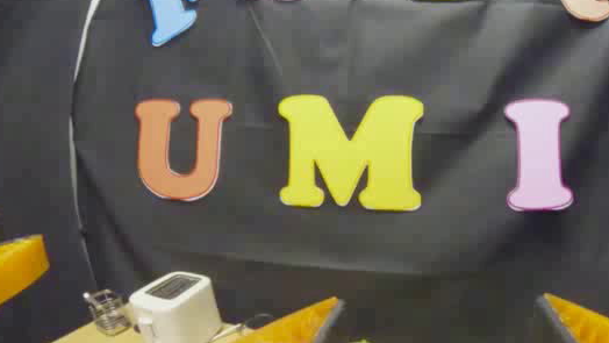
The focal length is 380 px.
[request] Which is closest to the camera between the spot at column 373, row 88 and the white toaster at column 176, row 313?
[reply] Should be the white toaster at column 176, row 313.
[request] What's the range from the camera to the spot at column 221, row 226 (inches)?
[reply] About 37.4 inches.
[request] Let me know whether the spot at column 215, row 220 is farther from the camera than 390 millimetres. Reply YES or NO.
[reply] YES
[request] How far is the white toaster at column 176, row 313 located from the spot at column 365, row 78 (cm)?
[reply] The distance is about 76.0 centimetres.
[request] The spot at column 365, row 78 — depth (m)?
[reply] The spot at column 365, row 78 sits about 0.906 metres away.
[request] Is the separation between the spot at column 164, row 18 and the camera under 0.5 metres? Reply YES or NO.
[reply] NO
